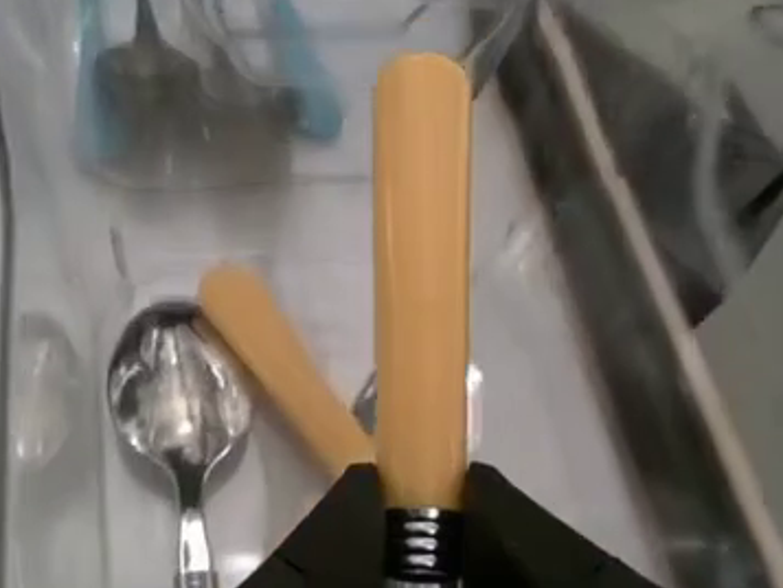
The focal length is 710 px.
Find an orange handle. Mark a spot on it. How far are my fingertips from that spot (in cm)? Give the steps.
Where the fingertips would meet: at (418, 495), depth ≈ 10.9 cm
Orange handle: at (422, 86), depth ≈ 10.6 cm
Ahead = object depth - fingertip depth = 10.6 - 10.9 = -0.3 cm
Right of the fingertips ≈ 0.0 cm
Down from the fingertips ≈ -6.2 cm
Total distance = √(ahead² + right² + down²) = √((-0.3)² + 0.0² + (-6.2)²) = 6.2 cm
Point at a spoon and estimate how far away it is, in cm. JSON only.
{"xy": [178, 398], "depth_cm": 21.2}
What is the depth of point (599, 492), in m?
0.234
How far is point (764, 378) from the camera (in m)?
1.341
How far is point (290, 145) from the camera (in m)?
0.272
